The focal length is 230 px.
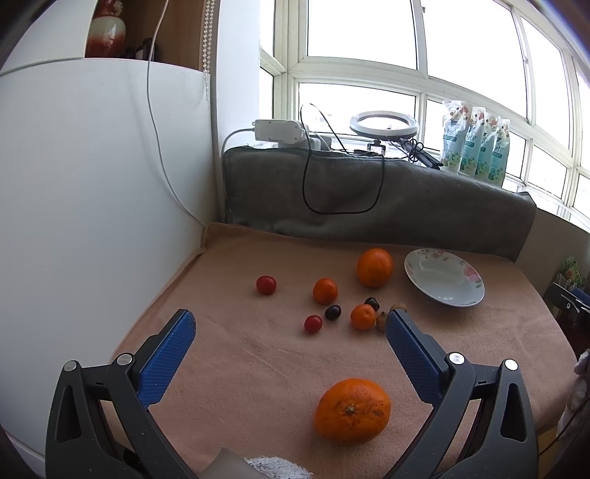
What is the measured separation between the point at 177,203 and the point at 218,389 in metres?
0.311

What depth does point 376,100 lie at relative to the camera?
96.2 cm

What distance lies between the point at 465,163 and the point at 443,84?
0.701 metres

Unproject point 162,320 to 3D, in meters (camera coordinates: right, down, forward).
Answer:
(-0.195, 0.116, 0.293)

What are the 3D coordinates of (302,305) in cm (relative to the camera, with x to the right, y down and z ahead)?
(1.9, 9.4, 34.3)

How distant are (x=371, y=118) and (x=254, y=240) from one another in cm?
64.5

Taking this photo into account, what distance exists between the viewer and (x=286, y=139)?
43.6 centimetres

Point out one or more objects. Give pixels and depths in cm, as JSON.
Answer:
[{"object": "big orange", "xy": [351, 411], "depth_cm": 15.3}]

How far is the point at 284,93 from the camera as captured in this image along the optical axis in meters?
0.964

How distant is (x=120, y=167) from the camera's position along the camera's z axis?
22.3 centimetres

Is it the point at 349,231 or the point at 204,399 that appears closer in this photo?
the point at 204,399

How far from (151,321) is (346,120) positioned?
1208 millimetres

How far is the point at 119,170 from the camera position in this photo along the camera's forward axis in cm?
22.4

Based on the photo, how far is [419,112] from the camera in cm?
91.1

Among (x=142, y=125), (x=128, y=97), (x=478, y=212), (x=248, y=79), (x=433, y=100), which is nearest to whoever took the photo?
(x=128, y=97)

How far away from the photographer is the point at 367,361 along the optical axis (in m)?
0.249

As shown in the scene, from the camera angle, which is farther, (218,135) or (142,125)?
(218,135)

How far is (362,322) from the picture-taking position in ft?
0.942
